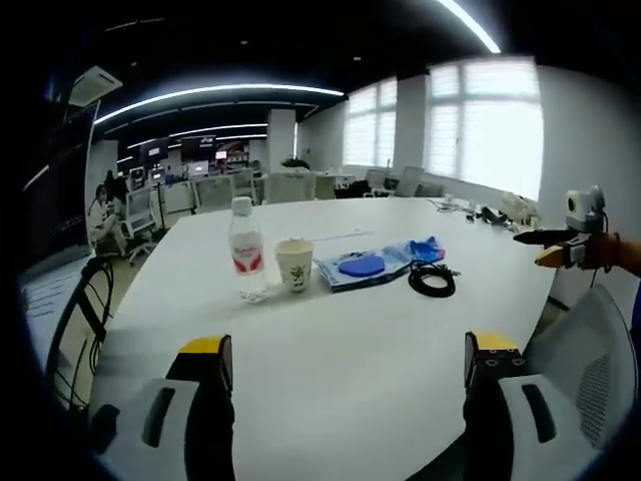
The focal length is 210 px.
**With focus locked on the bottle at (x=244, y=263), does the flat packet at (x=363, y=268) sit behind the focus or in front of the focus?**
Behind the focus.

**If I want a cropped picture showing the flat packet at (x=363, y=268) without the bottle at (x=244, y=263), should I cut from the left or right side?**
Left.

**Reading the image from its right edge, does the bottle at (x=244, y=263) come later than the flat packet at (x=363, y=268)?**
Yes.

